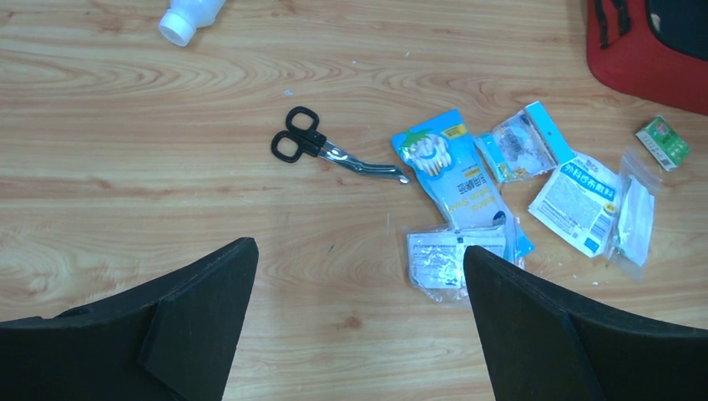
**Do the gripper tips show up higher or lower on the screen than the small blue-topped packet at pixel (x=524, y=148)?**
The gripper tips are lower in the picture.

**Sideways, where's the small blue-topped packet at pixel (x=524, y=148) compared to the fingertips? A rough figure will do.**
From here, 18 cm right.

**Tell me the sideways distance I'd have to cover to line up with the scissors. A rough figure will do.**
Something like 5 cm left.

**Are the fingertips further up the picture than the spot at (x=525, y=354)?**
Yes.

